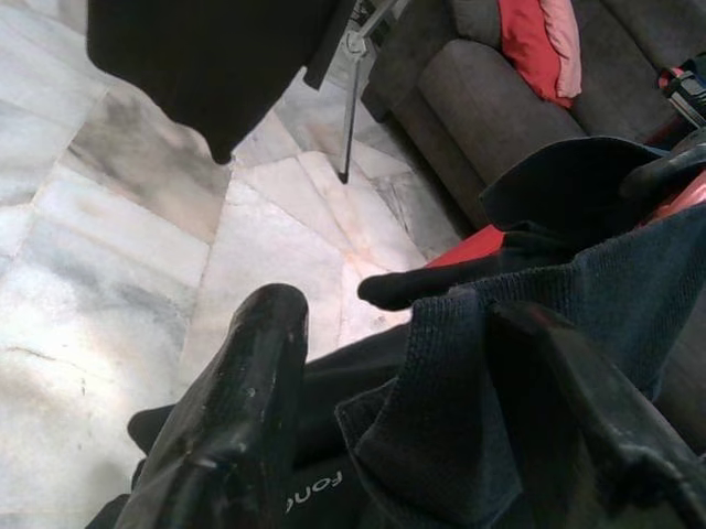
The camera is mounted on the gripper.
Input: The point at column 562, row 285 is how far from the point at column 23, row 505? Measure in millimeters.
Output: About 722 mm.
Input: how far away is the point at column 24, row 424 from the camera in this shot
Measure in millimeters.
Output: Somewhere near 608 mm.
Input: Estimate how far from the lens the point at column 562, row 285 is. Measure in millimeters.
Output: 107 mm from the camera.
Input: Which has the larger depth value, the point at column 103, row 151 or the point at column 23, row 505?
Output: The point at column 103, row 151 is the more distant one.
